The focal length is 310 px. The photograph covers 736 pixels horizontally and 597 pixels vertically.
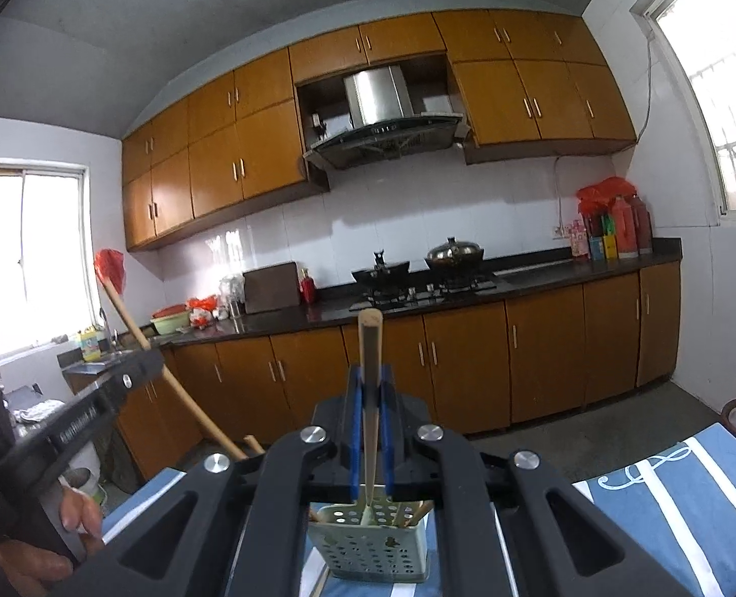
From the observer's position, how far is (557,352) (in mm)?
1275

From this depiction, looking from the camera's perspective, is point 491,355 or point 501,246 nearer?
point 491,355

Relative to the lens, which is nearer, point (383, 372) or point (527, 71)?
point (383, 372)

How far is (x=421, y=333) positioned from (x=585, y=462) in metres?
1.00

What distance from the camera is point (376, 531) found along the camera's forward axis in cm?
24.6

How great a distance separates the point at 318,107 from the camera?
1.79 m

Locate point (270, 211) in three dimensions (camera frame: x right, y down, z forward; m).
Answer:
(-0.665, -0.596, 2.006)

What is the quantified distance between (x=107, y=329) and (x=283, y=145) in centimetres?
168.8

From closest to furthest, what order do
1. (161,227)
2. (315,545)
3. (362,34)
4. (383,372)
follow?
(383,372) → (315,545) → (362,34) → (161,227)

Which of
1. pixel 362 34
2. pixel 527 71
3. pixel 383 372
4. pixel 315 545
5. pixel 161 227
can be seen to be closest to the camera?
pixel 383 372

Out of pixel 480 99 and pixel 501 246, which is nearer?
pixel 480 99

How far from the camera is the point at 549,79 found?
1211 mm

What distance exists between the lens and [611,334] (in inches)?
47.38

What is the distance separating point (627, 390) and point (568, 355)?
1.749 ft

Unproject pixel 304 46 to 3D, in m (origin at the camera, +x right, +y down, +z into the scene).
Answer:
(-0.388, -1.539, 1.409)

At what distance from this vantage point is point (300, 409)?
154.9 cm

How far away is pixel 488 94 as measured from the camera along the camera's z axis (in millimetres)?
1309

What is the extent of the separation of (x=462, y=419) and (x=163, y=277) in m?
2.51

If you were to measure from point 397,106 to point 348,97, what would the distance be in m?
0.29

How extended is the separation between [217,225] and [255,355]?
1.11 metres

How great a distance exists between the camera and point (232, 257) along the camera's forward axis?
83.11 inches

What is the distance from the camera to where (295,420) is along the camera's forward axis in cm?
156.8

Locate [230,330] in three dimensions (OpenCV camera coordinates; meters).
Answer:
(-0.771, 0.182, 1.623)
